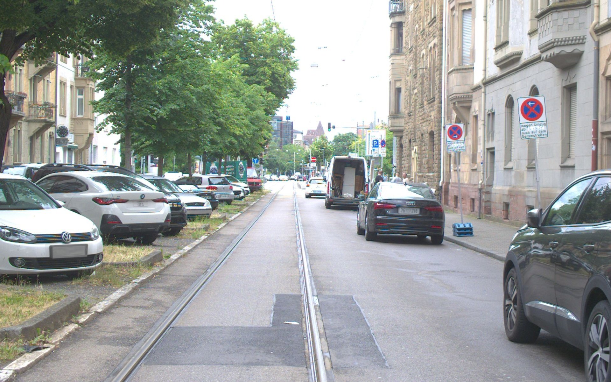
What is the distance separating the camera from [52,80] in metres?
67.6

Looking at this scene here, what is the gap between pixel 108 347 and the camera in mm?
9143

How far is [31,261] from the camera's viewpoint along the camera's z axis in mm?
13776

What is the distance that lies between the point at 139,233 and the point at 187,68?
16.1m

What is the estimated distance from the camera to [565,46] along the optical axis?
25358 millimetres

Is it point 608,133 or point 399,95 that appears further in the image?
point 399,95

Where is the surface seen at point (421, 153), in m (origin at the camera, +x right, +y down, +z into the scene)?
(6.27, -1.76, 58.01)

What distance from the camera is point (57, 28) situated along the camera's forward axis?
67.8 feet

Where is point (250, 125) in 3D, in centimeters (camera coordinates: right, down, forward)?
(-228, -264, 4679)

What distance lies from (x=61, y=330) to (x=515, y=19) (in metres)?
25.6

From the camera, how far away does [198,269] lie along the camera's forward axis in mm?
17013

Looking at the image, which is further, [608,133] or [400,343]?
[608,133]

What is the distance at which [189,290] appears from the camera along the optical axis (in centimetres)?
1395

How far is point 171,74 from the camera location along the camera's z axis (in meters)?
35.5

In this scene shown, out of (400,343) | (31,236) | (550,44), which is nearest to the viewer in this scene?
(400,343)

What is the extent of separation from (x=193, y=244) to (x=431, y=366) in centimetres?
1354

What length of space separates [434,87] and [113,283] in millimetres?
40210

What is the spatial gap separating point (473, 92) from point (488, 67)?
5.57ft

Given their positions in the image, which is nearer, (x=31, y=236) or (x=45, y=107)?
(x=31, y=236)

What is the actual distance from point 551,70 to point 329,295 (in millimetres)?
17387

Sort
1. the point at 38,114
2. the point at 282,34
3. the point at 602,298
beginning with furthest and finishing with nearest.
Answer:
the point at 282,34 → the point at 38,114 → the point at 602,298

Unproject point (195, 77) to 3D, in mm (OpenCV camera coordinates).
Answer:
(-3459, -3486, 34898)

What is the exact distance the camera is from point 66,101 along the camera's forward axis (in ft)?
234
